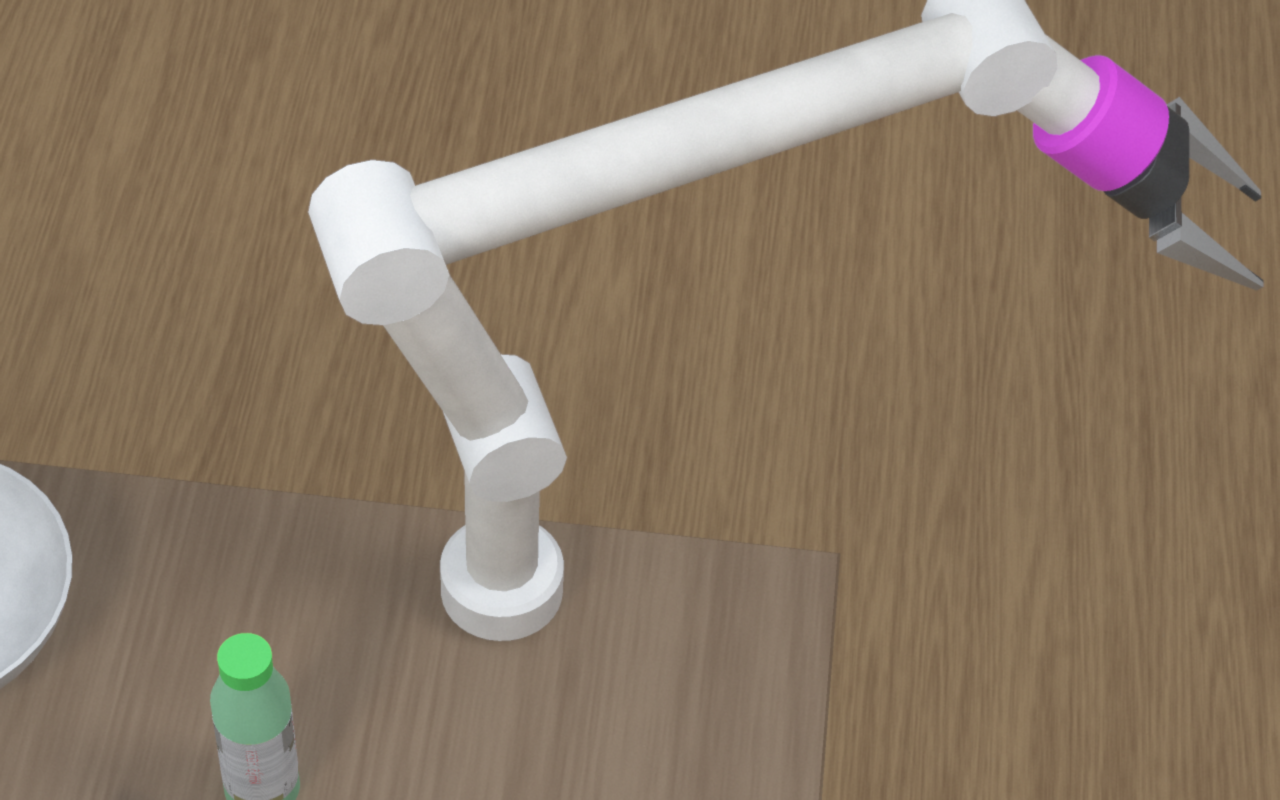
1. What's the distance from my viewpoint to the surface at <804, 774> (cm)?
166 cm.
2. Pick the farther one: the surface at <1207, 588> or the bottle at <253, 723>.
The surface at <1207, 588>.
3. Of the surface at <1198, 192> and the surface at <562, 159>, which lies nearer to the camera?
The surface at <562, 159>.
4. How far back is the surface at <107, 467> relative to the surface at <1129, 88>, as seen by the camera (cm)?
115 cm.
